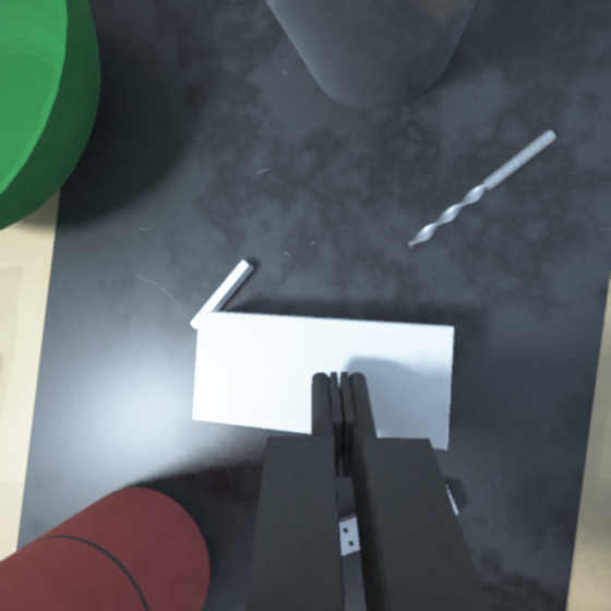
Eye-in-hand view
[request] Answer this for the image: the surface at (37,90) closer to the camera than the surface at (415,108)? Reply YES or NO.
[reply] NO.
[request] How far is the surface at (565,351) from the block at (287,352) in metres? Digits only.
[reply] 0.103
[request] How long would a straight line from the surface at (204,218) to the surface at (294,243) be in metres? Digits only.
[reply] 0.043
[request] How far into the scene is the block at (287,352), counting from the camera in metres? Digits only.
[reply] 0.155
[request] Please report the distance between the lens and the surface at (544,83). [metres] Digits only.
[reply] 0.161
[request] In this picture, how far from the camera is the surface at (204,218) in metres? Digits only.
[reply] 0.189
